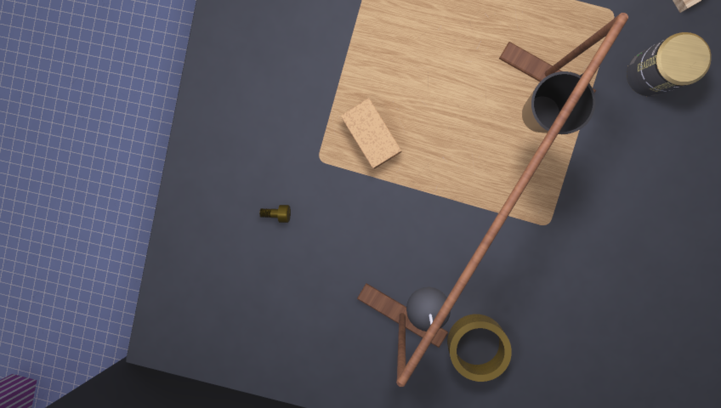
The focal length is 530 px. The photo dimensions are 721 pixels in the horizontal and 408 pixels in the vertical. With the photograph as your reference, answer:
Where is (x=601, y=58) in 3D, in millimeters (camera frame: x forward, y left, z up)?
(562, -255, 154)

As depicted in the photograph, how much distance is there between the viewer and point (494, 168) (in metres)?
0.883

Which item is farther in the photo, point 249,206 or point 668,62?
point 249,206

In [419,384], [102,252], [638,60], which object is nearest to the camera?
[638,60]

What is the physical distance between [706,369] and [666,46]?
52.4cm

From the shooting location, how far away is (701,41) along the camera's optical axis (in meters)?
0.744

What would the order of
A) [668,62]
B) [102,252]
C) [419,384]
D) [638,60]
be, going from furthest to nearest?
1. [102,252]
2. [419,384]
3. [638,60]
4. [668,62]

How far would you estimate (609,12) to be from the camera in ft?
2.812

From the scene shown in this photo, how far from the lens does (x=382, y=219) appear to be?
902 millimetres

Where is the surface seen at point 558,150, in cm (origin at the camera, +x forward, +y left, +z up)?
(87.3, -32.4, 8.9)

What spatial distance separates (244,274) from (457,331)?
0.373 metres

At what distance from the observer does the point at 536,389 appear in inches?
35.17

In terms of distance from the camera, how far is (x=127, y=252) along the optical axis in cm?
189.6

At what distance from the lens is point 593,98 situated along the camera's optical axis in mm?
601

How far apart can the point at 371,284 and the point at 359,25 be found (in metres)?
0.438

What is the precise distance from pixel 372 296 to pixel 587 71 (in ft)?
1.628

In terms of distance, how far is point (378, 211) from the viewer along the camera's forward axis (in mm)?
902

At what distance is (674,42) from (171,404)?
0.922 meters

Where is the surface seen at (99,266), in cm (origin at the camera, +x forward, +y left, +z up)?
(190.7, 93.7, -22.4)

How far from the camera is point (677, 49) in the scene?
74.7 centimetres

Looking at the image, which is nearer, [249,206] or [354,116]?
[354,116]

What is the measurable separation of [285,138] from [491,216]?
37.2 centimetres

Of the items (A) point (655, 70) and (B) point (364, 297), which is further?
(B) point (364, 297)
